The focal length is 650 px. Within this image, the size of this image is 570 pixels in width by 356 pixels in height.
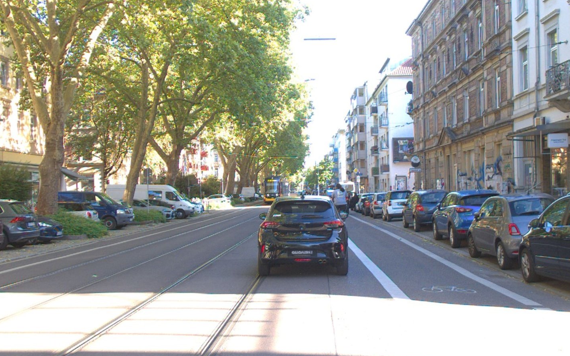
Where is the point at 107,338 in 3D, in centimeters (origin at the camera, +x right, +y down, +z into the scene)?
(-194, 167, 714)

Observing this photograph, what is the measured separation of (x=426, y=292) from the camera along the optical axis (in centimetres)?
1011

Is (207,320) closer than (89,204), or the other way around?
(207,320)

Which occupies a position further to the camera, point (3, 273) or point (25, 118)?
point (25, 118)

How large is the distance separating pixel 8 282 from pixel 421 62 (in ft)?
153

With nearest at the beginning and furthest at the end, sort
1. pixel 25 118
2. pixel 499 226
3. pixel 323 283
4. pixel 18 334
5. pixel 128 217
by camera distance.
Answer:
pixel 18 334 < pixel 323 283 < pixel 499 226 < pixel 128 217 < pixel 25 118

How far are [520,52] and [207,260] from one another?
2118cm

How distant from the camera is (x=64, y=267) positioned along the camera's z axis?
15209mm

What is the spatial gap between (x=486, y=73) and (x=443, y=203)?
18.2 meters

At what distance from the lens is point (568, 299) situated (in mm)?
9774

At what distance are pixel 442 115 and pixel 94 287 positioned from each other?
130 feet

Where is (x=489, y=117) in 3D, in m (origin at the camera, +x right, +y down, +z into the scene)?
(11.30, -3.21, 35.25)

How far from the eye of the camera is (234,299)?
9.43 m

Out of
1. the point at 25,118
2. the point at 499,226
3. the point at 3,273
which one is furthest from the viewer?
the point at 25,118

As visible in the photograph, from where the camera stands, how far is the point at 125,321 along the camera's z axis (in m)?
8.19

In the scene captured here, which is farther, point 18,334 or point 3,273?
point 3,273

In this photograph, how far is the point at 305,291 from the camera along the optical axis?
397 inches

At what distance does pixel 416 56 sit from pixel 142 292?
50681 mm

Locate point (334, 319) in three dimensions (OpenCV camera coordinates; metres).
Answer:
(0.61, 1.65, 7.84)

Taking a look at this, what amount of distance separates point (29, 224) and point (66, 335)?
1644 centimetres

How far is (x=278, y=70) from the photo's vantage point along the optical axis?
50.9m

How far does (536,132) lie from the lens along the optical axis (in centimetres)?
2636

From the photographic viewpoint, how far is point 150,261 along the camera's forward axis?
16.0 m
